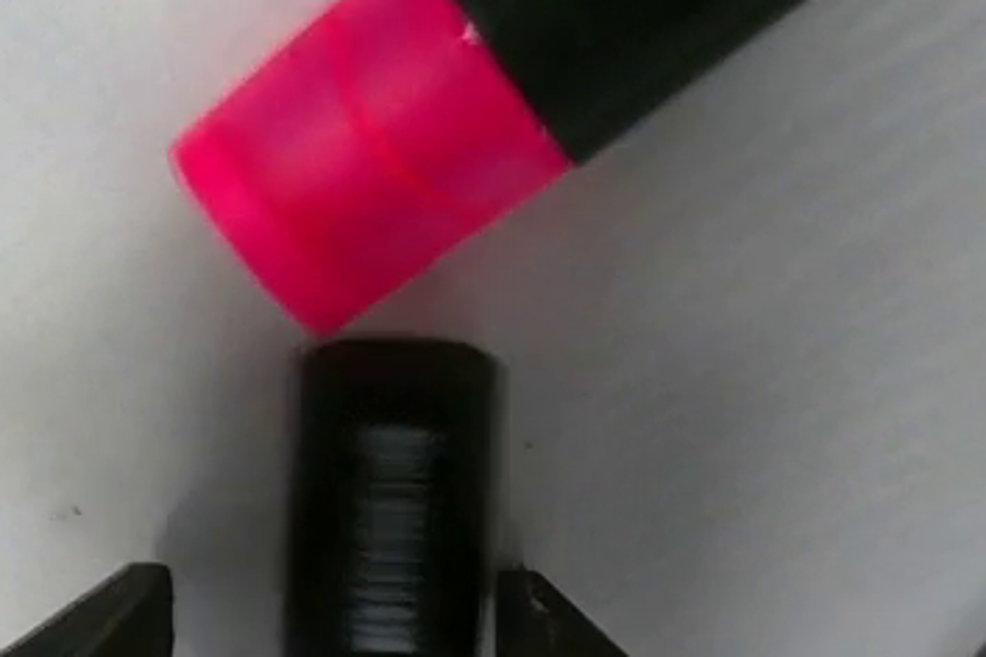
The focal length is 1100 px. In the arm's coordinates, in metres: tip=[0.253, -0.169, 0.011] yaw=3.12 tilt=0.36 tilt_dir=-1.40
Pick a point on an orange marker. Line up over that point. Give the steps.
Orange marker: pixel (385, 558)
Going straight down, the gripper lands at: (329, 592)
Offset right in the picture ≈ 0.009 m
Offset up in the picture ≈ 0.012 m
Picture right, in the arm's axes = (cos(yaw), sin(yaw)) = (cos(3.12), sin(3.12)) = (-1.000, 0.022)
Picture up, in the arm's axes = (-sin(yaw), cos(yaw)) = (-0.022, -1.000)
Move = offset right × picture right + offset up × picture up = 0.009 × (-1.000, 0.022) + 0.012 × (-0.022, -1.000) = (-0.009, -0.012) m
Goal = tip + move = (0.253, -0.169) + (-0.009, -0.012) = (0.244, -0.181) m
Length of the move = √((-0.009)² + (-0.012)²) = 0.015 m
Already lined up (within 0.02 m)? 0.015 < 0.02, so yes
